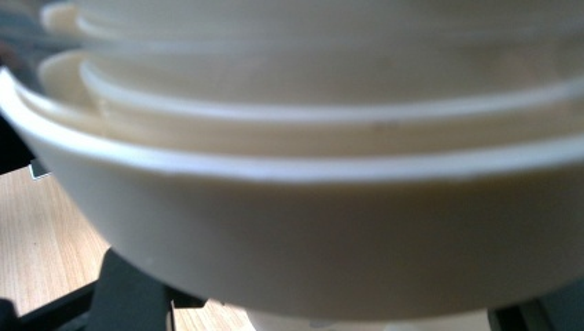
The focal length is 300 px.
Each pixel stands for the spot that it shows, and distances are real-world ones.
<question>If I drew a straight line from the point at <61, 197> to the point at <18, 218>, how long would it be?</question>
<answer>The distance is about 1.5 in.</answer>
<question>How far from the camera would you say the point at <26, 275> is?</question>
<answer>Looks like 9.2 in.</answer>
<question>how far away is the point at <15, 226> from the camera in this shot</question>
<answer>Close to 11.0 in.</answer>
<question>For this image, determine the depth of the point at <18, 218>.</question>
<answer>About 11.3 in from the camera.</answer>
<question>The point at <61, 197> is how far from the camera?</question>
<answer>Close to 12.2 in.</answer>
<question>Please report the distance between the lens and the point at <48, 191>.</question>
<answer>About 12.7 in from the camera.</answer>
<question>What distance is the point at <18, 235> from the camera at?</question>
<answer>Close to 10.6 in.</answer>
